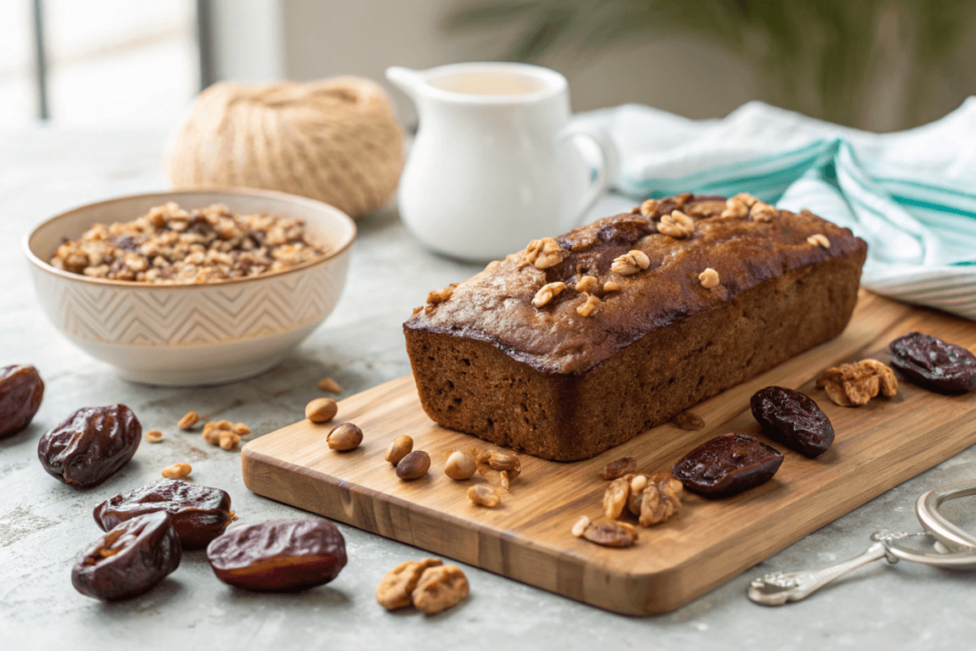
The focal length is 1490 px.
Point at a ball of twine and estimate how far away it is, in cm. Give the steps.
Location: (294, 141)
Edges: (176, 137), (401, 146)
Apparent size = √((401 - 176)² + (146 - 137)²) = 225 px
Physical size ≈ 11.8 cm
Depth = focal length · physical size / apparent size = 1490 · 11.8 / 225 = 78.1 cm
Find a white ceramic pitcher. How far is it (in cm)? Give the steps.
Location: (494, 158)
Edges: (387, 76), (594, 201)
Apparent size = √((594 - 387)² + (201 - 76)²) = 242 px
Physical size ≈ 11.9 cm
Depth = focal length · physical size / apparent size = 1490 · 11.9 / 242 = 73.3 cm
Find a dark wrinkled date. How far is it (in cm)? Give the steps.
Location: (179, 505)
Edges: (95, 506), (236, 517)
Apparent size = √((236 - 95)² + (517 - 506)²) = 141 px
Physical size ≈ 4.8 cm
Depth = focal length · physical size / apparent size = 1490 · 4.8 / 141 = 50.7 cm
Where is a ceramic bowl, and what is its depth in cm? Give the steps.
Location: (193, 312)
Edges: (41, 306), (342, 285)
Apparent size = √((342 - 41)² + (306 - 285)²) = 302 px
Physical size ≈ 12.1 cm
Depth = focal length · physical size / apparent size = 1490 · 12.1 / 302 = 59.7 cm
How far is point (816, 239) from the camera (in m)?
0.618
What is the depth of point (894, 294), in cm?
65.9
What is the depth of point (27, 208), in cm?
83.1
